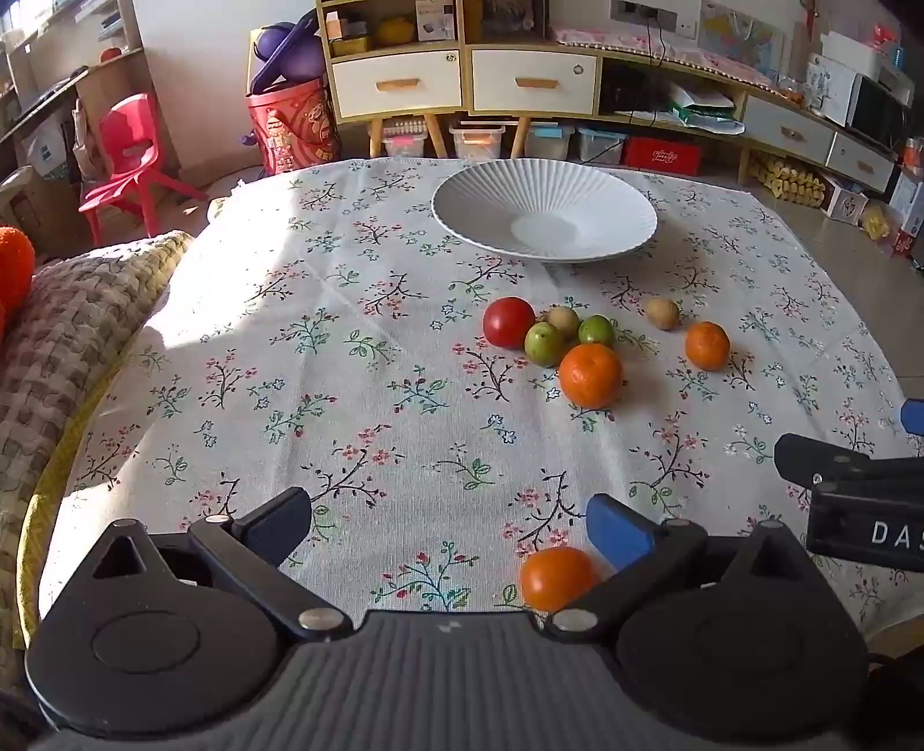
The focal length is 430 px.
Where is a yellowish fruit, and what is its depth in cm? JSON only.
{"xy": [662, 311], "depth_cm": 29.8}
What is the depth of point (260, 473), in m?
0.25
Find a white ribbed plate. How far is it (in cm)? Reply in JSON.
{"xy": [537, 209], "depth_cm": 40.6}
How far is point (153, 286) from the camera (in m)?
0.39
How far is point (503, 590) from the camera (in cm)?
20.1
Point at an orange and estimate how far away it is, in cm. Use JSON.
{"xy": [592, 368], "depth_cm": 24.6}
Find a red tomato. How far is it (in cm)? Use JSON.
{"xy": [508, 316], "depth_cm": 28.6}
